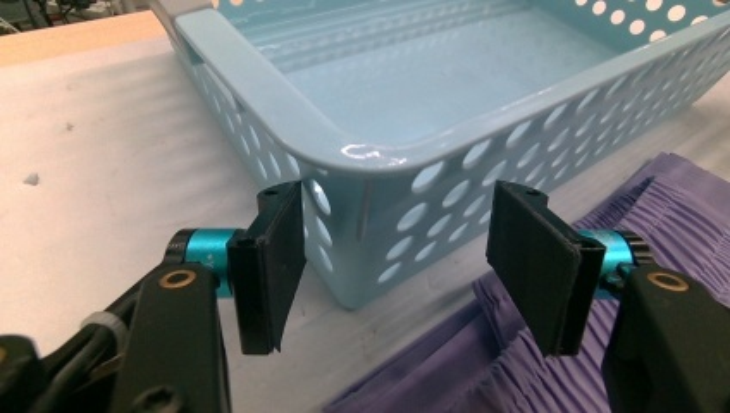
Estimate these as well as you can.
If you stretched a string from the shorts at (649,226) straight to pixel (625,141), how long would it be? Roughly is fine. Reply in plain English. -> The shorts at (649,226) and pixel (625,141) are 9 centimetres apart.
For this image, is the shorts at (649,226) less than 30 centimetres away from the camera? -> Yes.
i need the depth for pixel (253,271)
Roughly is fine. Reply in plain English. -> From the lens, pixel (253,271) is about 7 centimetres away.
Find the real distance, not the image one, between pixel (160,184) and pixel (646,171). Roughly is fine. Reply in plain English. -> The estimated distance from pixel (646,171) to pixel (160,184) is 23 centimetres.
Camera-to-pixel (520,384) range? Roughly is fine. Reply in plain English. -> The camera is separated from pixel (520,384) by 11 centimetres.
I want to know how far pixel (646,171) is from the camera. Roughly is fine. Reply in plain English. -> Looking through the camera, pixel (646,171) is about 19 centimetres away.
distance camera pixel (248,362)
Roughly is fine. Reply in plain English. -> The camera sees pixel (248,362) at a depth of 12 centimetres.
